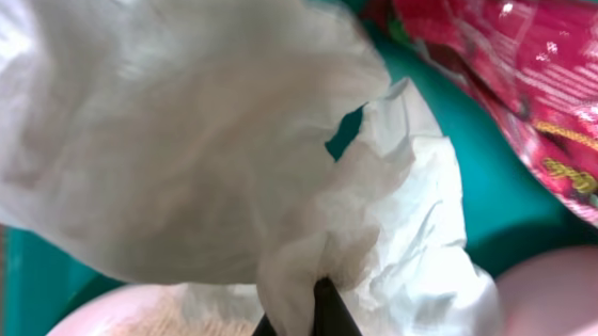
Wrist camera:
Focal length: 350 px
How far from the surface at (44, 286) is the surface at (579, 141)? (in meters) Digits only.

0.203

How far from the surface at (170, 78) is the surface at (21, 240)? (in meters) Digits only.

0.088

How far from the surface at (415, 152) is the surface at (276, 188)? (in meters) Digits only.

0.045

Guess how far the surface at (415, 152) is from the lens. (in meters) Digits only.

0.108

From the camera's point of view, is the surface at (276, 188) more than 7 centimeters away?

yes

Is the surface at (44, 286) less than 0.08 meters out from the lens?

no

